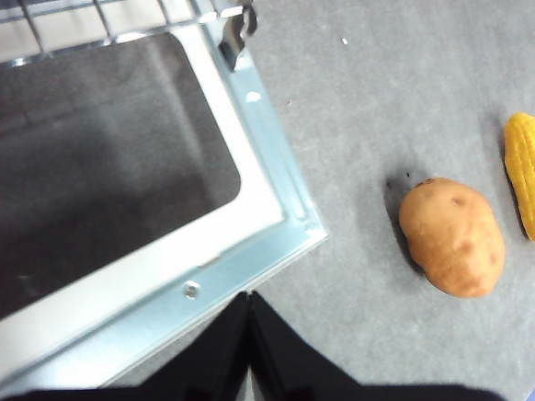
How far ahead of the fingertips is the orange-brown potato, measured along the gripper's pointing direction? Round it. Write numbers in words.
sixteen centimetres
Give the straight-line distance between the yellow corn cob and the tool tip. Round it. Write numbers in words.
thirty-eight centimetres
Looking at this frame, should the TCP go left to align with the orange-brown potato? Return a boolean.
false
